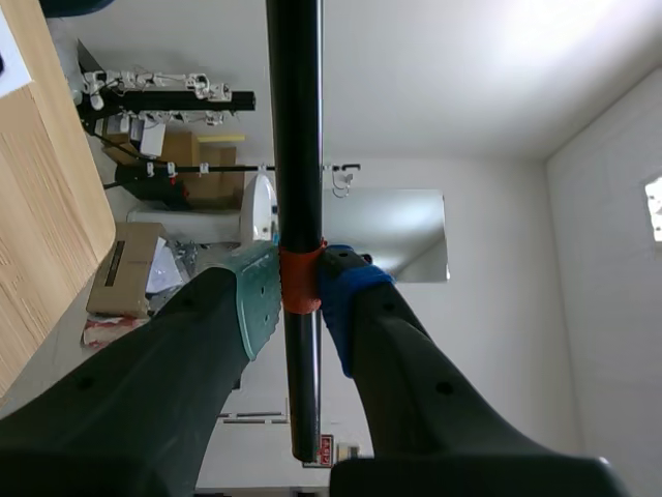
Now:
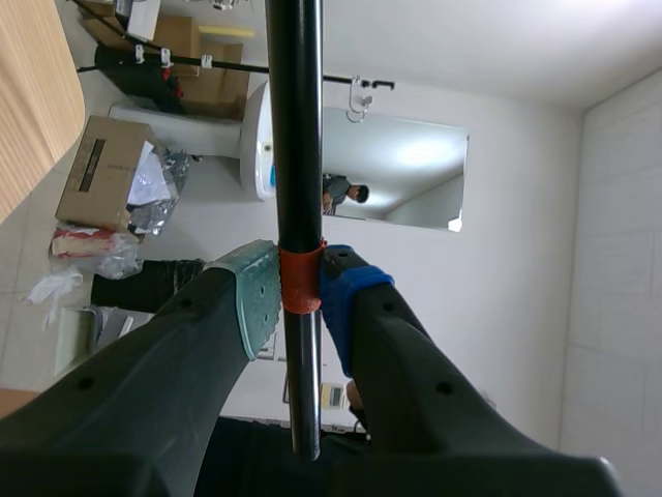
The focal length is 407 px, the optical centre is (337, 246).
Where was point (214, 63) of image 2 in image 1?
[212, 168]
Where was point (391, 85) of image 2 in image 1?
[357, 166]
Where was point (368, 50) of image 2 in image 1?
[342, 136]
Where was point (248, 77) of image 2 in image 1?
[244, 172]
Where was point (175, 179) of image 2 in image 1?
[186, 266]
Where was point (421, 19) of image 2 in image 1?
[380, 107]
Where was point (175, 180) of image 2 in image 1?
[186, 267]
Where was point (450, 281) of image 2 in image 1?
[448, 329]
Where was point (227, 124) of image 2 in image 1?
[227, 214]
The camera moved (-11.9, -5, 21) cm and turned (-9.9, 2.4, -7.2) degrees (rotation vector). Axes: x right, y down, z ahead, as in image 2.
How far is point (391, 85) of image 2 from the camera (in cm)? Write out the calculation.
In image 1: (357, 166)
Lens distortion: small
Corrected for the turn = (357, 166) rotated by (9.9, -2.4, 7.2) degrees = (355, 92)
Parallax in x = 355 - 391 = -36 px
Pixels from centre = 355 - 337 = 18 px
Depth = (focal length · move right - pixels from centre · move ahead) / parallax = (407 · (-11.9) - 18 · 21) / (-36) = (-4843.3 - 378) / (-36) = -5221.3 / (-36) = 145.0 cm
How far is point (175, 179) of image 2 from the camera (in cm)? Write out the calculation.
In image 1: (186, 266)
Lens distortion: small
Corrected for the turn = (186, 266) rotated by (9.9, -2.4, 7.2) degrees = (168, 175)
Parallax in x = 168 - 175 = -7 px, too small to triangulate
Estimated depth ≈ 189.0 cm
